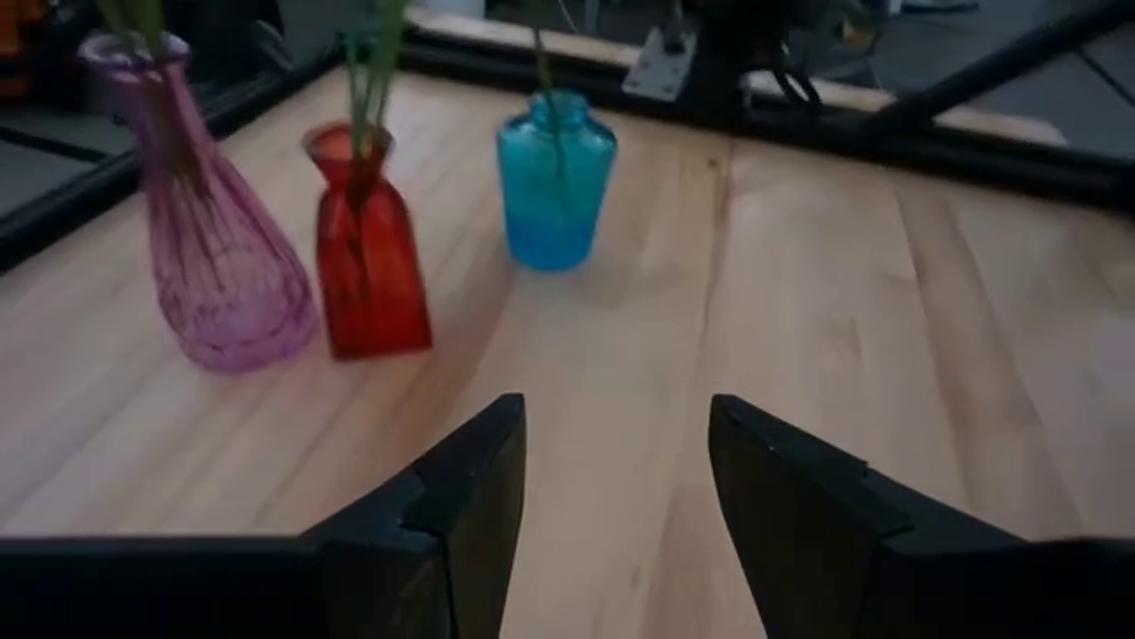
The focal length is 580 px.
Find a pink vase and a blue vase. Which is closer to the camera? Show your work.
Pink vase: pixel (192, 251), depth: about 24.7 cm
Blue vase: pixel (554, 178), depth: about 31.8 cm
Comparison: 24.7 < 31.8
Answer: pink vase
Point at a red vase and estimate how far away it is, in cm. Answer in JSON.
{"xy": [369, 267], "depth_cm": 27.0}
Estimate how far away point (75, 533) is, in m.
0.230
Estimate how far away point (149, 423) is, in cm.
26.1
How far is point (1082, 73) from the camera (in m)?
3.069
